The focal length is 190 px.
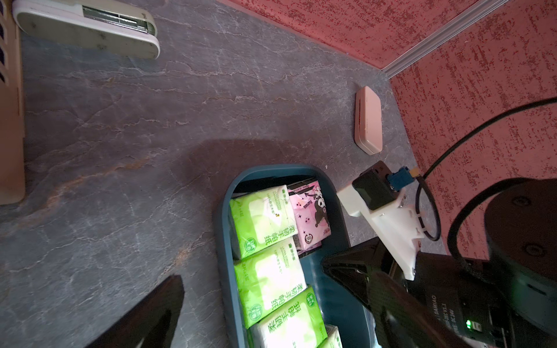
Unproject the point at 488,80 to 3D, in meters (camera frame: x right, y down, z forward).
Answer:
(0.592, -0.240, 0.546)

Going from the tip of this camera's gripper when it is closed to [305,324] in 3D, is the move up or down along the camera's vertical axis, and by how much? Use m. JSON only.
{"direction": "down", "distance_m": 0.092}

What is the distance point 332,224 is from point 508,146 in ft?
2.043

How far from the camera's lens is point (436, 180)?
2.139 feet

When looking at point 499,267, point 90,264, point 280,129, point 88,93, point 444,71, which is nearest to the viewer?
point 499,267

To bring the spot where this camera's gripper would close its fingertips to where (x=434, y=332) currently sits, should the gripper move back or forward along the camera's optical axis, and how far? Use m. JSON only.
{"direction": "back", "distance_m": 0.035}

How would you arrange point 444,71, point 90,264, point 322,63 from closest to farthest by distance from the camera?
1. point 90,264
2. point 322,63
3. point 444,71

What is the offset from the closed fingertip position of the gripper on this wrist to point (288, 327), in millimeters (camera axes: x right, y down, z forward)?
(12, 87, 90)

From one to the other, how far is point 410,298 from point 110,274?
22.0cm

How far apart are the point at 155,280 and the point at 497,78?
2.835 ft

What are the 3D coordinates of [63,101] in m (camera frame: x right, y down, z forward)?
(-0.195, -0.061, 0.179)

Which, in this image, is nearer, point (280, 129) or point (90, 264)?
point (90, 264)

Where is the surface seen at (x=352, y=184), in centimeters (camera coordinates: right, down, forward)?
(7.1, 1.1, 18.2)

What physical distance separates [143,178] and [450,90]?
0.826 meters

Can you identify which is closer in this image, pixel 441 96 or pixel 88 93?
pixel 88 93

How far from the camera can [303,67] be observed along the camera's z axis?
0.409 m

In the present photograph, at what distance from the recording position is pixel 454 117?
23.87 inches

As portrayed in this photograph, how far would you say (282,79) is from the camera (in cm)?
36.3

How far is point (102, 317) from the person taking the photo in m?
0.160

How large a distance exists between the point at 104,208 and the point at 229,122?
0.542ft

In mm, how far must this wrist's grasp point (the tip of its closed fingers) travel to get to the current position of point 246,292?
95

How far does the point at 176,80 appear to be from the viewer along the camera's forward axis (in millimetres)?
246

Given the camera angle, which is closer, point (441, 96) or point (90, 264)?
point (90, 264)

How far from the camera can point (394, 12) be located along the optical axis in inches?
19.31

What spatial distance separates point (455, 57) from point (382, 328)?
81.0 cm

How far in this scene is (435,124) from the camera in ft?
2.105

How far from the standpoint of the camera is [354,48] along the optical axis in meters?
0.582
